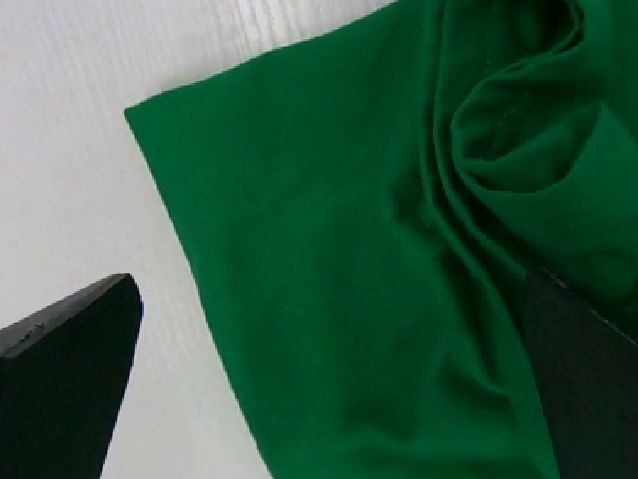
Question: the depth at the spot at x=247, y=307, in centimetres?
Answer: 20.8 centimeters

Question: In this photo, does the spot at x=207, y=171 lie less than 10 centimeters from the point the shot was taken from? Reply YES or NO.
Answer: NO

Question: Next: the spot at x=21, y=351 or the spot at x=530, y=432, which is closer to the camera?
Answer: The spot at x=21, y=351

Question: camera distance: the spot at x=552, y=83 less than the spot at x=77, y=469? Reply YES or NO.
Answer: NO

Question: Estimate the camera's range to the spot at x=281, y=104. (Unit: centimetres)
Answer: 19.8 centimeters

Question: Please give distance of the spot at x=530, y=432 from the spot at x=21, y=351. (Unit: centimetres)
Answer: 13.4 centimeters

